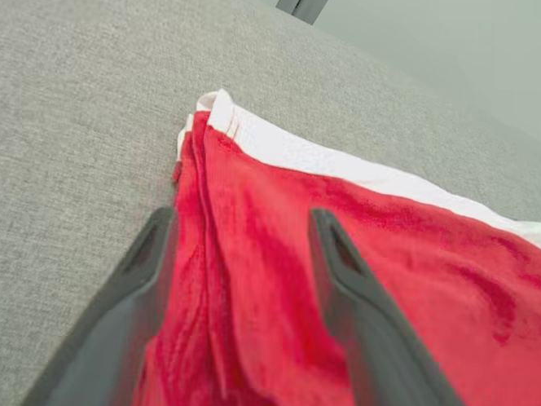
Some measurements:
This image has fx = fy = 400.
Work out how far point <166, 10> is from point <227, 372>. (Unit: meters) 0.238
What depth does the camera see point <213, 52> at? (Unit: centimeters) 25.8
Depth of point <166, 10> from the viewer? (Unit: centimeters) 26.6
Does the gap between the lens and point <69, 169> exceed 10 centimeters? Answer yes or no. yes
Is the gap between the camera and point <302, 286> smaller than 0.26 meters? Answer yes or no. yes
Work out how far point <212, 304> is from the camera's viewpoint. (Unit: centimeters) 14.8
